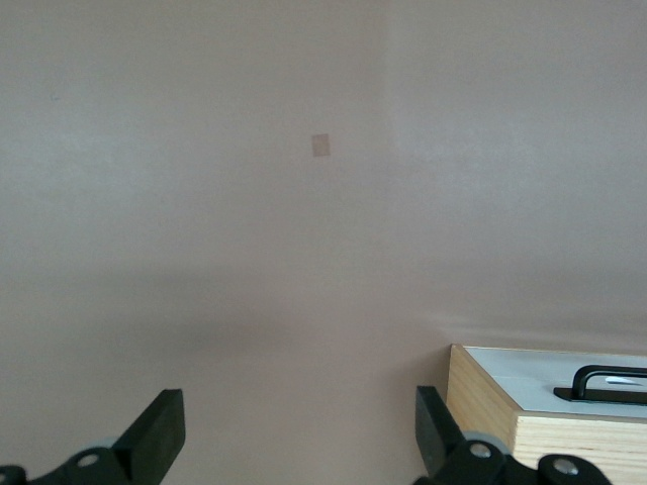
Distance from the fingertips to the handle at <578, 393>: 37 centimeters.
